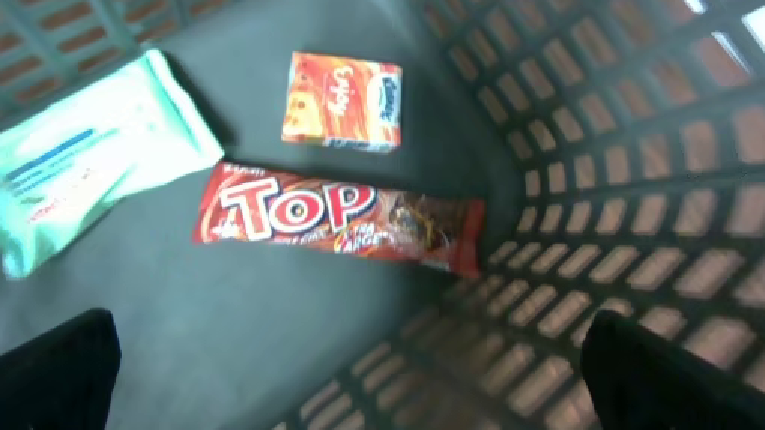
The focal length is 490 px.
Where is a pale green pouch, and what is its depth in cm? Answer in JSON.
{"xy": [117, 140], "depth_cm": 26.9}
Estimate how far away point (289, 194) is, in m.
0.290
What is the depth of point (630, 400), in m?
0.081
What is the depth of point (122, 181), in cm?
26.8
